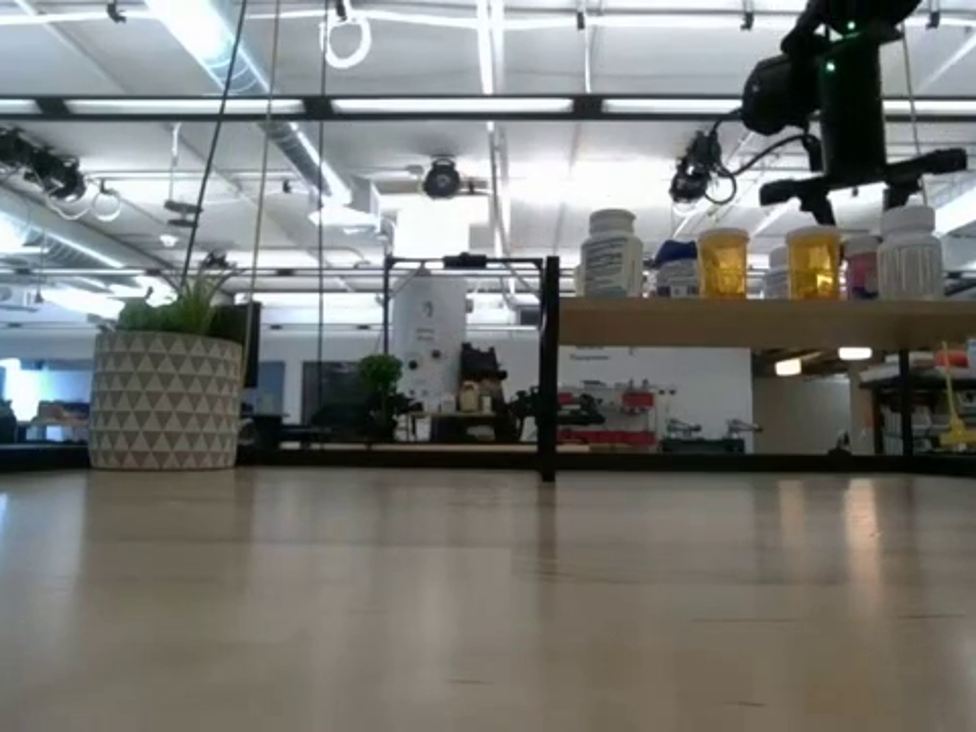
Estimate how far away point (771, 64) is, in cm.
70.6
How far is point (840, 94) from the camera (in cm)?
62.6
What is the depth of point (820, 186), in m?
0.659
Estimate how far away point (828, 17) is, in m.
0.625
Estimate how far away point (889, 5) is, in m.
0.608
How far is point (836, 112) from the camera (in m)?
0.633
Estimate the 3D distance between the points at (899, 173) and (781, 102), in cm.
13.5
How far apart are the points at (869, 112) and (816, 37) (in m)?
0.095
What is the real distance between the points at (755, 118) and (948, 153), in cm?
19.0
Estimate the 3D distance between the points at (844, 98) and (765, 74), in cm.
9.8
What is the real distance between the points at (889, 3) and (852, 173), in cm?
15.0
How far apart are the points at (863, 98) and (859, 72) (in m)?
0.024
